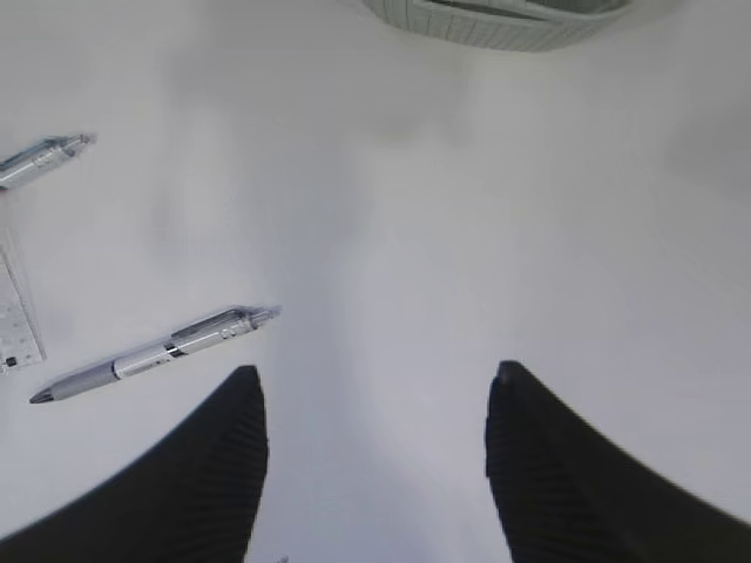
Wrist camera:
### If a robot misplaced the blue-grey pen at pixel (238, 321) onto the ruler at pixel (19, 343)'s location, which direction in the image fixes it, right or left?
right

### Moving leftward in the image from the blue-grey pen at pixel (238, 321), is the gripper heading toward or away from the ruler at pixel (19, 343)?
toward

